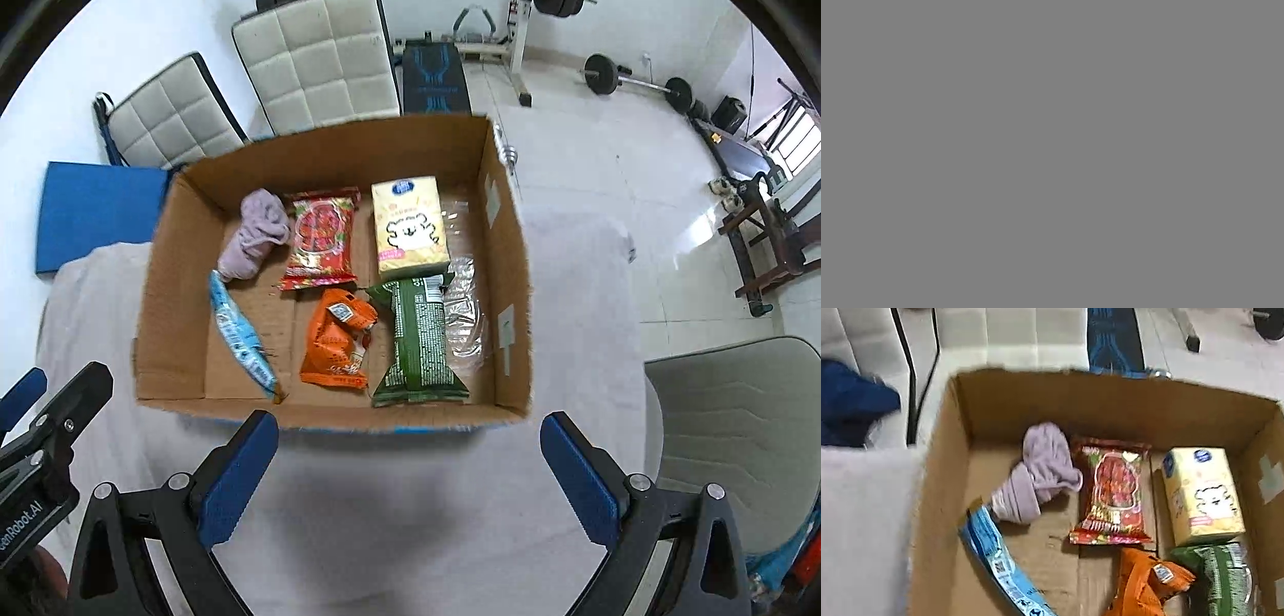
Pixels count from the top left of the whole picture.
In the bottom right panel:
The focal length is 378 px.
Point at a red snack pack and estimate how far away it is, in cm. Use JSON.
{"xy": [1113, 492], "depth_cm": 32.9}
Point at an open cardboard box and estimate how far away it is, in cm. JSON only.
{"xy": [933, 550], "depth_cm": 27.3}
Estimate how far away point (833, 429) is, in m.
0.732
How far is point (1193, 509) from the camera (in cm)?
29.4
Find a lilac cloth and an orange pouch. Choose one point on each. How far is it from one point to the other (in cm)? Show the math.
Lilac cloth: pixel (1040, 480), depth: about 32.1 cm
Orange pouch: pixel (1141, 600), depth: about 27.2 cm
Difference in the image plane: about 12.1 cm
Depth difference = 32.1 - 27.2 = 4.9 cm
Straight-line distance = sqrt(difference in the image plane^2 + depth difference^2) = sqrt(12.1^2 + 4.9^2) = 13.1 cm
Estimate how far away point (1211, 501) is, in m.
0.294
